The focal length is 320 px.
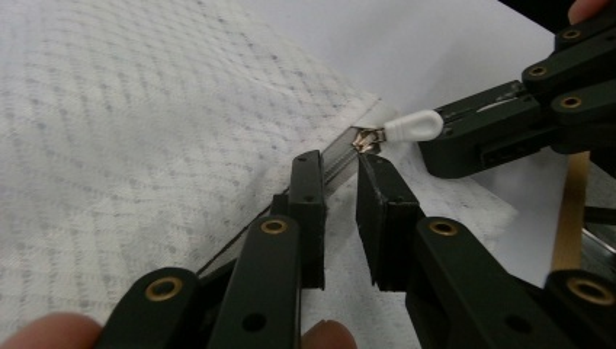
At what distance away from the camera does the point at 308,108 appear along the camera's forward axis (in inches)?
5.43

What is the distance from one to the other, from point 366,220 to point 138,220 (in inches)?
2.91

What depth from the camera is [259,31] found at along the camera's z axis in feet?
0.49

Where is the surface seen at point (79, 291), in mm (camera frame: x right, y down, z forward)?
(-67, 34, 91)

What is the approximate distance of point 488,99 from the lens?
0.12m

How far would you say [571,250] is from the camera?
134mm

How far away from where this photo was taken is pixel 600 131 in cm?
10.2

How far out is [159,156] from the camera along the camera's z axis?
113 millimetres

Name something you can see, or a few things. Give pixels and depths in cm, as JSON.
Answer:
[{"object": "small brass slider", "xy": [365, 138], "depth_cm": 12.2}, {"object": "grey zipper", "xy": [342, 156], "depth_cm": 11.5}]

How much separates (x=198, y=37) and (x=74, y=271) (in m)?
0.10

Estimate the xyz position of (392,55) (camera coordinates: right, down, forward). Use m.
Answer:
(0.045, -0.063, 0.168)

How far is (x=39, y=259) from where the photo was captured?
0.297 feet

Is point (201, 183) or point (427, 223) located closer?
point (427, 223)

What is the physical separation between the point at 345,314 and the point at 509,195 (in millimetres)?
95

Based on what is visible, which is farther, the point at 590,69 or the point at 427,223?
the point at 590,69

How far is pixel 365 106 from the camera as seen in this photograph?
0.13 m

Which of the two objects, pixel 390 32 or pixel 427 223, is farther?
pixel 390 32

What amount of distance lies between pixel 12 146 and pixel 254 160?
0.246ft
